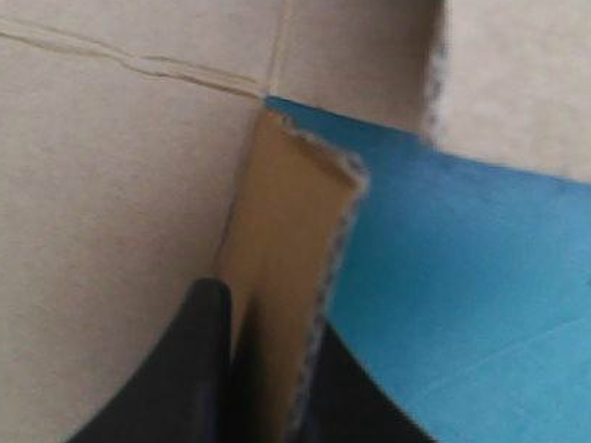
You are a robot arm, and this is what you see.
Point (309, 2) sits 0.151m from the camera.
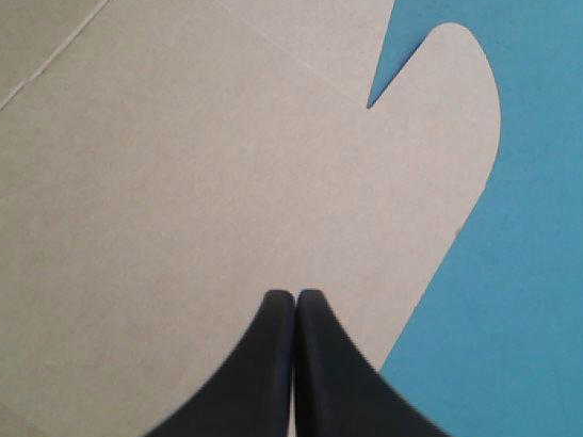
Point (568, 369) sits 0.363m from the camera.
